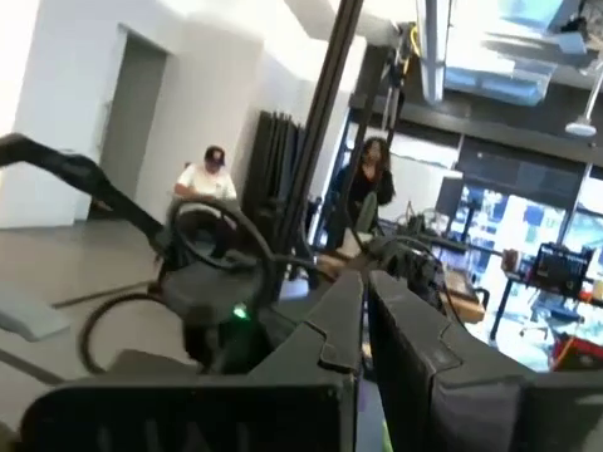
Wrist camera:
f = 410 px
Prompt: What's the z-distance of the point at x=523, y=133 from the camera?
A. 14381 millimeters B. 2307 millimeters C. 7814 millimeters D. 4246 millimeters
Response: D

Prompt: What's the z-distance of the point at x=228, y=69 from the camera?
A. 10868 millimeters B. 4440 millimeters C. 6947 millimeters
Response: B

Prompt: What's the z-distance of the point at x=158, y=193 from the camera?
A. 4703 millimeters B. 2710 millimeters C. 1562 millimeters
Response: A

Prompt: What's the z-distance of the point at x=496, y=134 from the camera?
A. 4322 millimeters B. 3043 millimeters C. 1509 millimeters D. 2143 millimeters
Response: A

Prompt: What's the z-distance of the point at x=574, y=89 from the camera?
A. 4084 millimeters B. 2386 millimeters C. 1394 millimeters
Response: A

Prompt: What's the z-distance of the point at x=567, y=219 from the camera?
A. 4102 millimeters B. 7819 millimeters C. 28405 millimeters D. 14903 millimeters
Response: A

